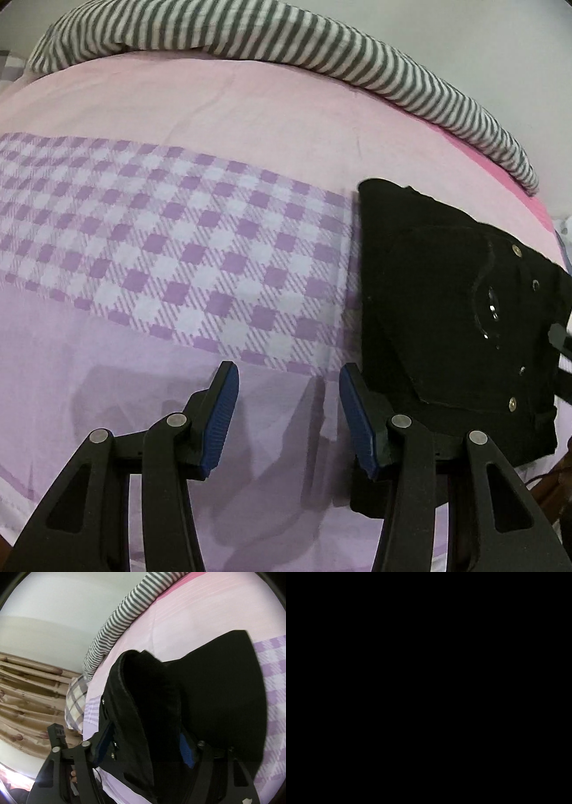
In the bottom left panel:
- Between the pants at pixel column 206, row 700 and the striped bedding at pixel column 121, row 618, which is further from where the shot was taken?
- the striped bedding
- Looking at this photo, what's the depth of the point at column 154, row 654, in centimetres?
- 19.4 centimetres
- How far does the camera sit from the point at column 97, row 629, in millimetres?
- 544 millimetres
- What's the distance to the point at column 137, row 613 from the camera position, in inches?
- 11.7 inches
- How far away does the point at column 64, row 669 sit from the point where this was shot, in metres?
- 0.983 metres
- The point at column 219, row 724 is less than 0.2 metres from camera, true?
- yes
